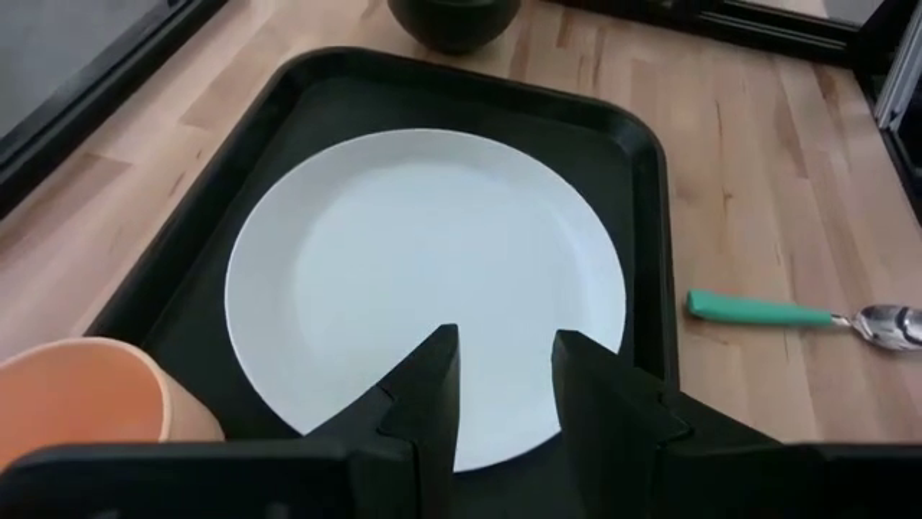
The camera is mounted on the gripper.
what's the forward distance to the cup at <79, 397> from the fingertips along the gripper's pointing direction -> 7.9 centimeters or so.
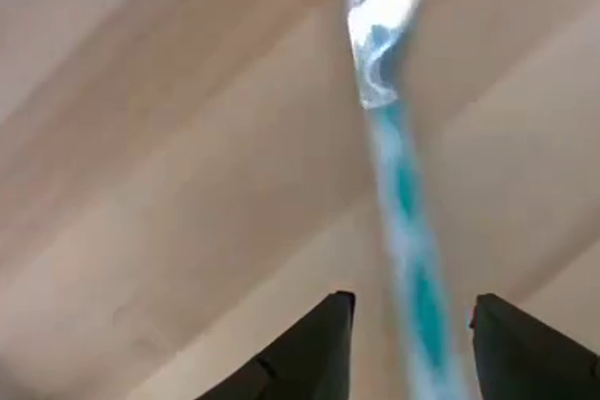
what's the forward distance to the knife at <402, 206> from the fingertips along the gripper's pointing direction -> 2.8 centimeters or so.
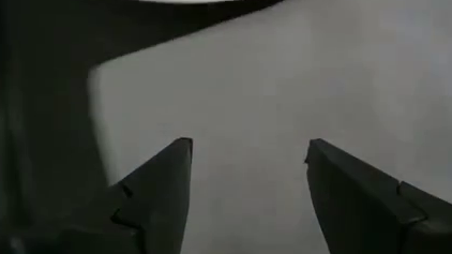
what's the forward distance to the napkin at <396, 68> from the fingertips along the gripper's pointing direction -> 3.5 centimeters or so.
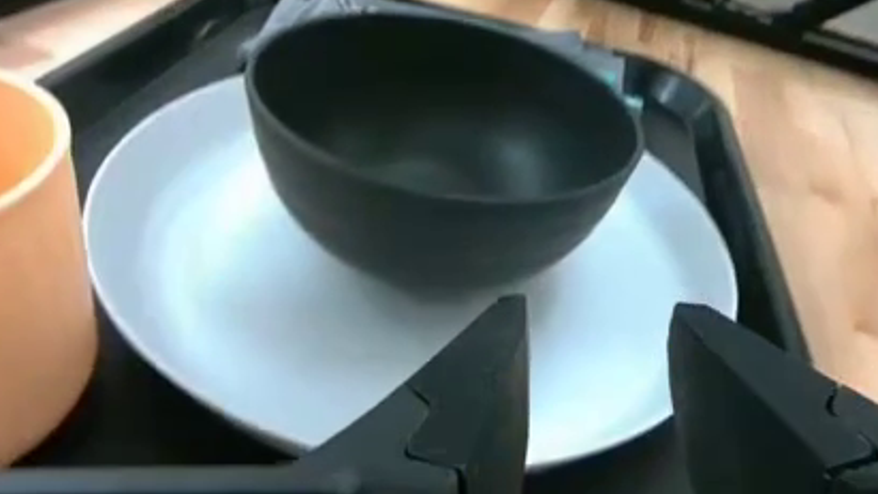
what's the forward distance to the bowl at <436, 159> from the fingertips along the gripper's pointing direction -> 18.5 centimeters or so.
